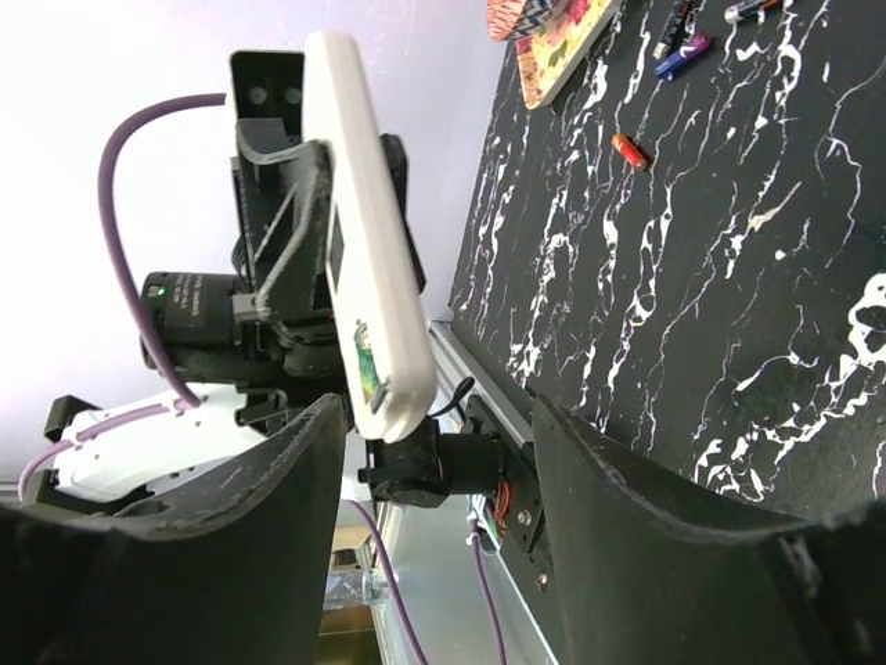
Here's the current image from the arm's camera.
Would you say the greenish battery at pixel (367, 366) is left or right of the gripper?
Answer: left
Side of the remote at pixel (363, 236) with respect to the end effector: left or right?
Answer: left
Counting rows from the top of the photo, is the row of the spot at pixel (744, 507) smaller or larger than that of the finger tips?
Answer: larger
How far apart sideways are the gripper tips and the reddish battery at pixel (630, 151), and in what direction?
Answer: right: 14.2 cm
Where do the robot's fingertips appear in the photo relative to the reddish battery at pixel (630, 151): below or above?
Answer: below
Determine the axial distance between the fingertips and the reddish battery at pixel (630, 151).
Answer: 29.3 cm
